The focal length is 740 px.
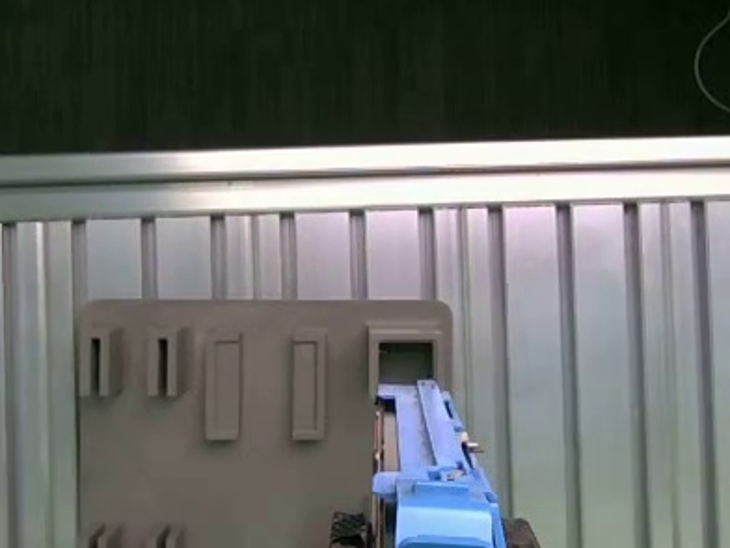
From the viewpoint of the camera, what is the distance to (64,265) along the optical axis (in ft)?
1.386

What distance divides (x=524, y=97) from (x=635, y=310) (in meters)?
0.871

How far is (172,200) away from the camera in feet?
1.383

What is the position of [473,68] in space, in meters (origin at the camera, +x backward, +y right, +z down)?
(-1.226, 0.184, -0.349)

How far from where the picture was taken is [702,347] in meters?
0.425

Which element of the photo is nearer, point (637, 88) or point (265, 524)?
point (265, 524)

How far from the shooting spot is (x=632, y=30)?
1.231 metres

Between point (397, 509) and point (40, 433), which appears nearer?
point (397, 509)

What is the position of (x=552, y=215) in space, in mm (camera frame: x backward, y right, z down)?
(-423, 108, -34)

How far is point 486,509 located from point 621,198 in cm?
32.7

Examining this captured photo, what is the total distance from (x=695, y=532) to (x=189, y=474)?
292 mm

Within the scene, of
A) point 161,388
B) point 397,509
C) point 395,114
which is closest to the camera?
point 397,509

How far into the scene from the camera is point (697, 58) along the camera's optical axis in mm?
1233

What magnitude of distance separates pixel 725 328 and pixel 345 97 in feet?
2.939

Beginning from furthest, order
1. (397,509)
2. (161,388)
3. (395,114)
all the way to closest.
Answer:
(395,114) → (161,388) → (397,509)

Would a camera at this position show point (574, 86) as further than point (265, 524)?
Yes

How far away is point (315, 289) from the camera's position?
42.2 cm

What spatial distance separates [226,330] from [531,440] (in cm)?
18.5

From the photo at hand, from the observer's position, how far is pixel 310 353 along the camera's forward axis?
1.349 ft

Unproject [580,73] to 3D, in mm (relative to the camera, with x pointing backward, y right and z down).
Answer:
(-1229, 367, -342)

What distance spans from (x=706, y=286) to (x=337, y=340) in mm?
217

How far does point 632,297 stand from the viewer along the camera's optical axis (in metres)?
0.425

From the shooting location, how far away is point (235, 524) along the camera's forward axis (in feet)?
1.371
